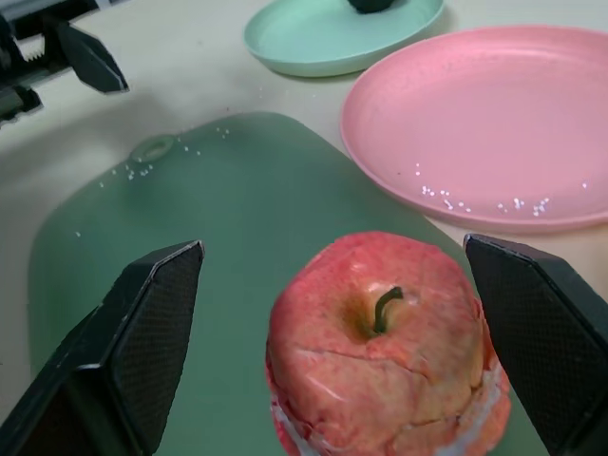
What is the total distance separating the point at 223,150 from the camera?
0.957 feet

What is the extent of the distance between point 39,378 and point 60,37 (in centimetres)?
20.7

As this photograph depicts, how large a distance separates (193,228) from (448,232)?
0.153 m

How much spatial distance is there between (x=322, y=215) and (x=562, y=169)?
0.139 m

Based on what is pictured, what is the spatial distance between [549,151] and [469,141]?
0.046 m

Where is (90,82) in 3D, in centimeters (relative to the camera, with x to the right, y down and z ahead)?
(-11.1, -7.8, 19.9)

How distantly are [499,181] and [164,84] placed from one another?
0.339 m

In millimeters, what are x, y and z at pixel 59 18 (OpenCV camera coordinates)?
(-137, -120, 212)

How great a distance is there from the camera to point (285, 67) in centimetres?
34.4

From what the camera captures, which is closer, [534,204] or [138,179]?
[534,204]

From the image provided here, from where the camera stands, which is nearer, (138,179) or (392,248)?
(392,248)

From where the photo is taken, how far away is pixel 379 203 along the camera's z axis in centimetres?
22.5

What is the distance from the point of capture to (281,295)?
0.367 ft

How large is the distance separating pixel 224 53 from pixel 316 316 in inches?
15.58

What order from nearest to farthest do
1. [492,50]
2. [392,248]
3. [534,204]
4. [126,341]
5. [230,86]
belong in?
[126,341], [392,248], [534,204], [492,50], [230,86]

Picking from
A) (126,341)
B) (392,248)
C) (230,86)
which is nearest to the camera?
(126,341)

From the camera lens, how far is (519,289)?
3.00 inches

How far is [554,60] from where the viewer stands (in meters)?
0.272

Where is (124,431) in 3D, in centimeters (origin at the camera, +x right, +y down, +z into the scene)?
(-2.9, 3.3, 6.1)

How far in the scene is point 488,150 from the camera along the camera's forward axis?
237 millimetres

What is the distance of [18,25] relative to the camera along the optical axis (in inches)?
7.81

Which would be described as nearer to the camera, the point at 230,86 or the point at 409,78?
the point at 409,78

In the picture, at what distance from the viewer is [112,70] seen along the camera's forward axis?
187mm
